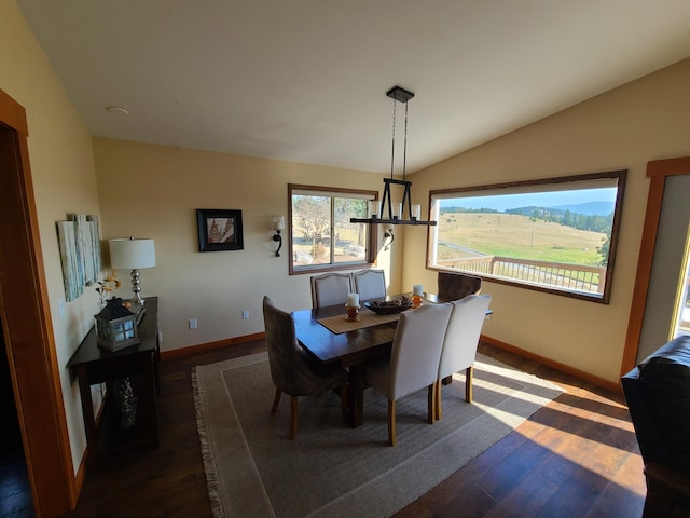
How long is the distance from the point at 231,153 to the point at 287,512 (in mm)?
3300

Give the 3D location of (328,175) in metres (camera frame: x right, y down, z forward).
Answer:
(-0.24, -1.19, 4.08)

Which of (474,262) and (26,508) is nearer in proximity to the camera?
(26,508)

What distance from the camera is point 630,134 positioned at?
8.47 ft

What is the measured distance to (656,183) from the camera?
244 cm

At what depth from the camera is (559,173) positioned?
120 inches

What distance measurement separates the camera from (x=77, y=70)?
1.80 metres

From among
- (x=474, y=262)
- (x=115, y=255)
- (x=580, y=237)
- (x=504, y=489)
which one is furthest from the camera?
(x=474, y=262)

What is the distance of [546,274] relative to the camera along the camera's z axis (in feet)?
11.0

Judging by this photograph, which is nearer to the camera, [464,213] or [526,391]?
[526,391]

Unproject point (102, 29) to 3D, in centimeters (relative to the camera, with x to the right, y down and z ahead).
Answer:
(-130, -123, 154)

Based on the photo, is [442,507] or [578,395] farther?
[578,395]

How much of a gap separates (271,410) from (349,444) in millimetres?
722

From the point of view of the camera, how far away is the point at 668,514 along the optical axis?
3.88ft

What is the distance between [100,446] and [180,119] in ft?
8.44

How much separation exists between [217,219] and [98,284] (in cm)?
127

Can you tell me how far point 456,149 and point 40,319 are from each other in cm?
429

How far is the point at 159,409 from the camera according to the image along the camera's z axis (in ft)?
7.86

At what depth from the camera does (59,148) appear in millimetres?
1819

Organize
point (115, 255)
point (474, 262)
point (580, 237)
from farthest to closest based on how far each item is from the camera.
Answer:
point (474, 262) > point (580, 237) > point (115, 255)

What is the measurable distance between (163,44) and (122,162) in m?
1.64

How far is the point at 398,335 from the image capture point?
1846mm

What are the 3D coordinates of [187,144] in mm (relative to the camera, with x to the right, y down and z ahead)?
(-1658, -1205, 3012)
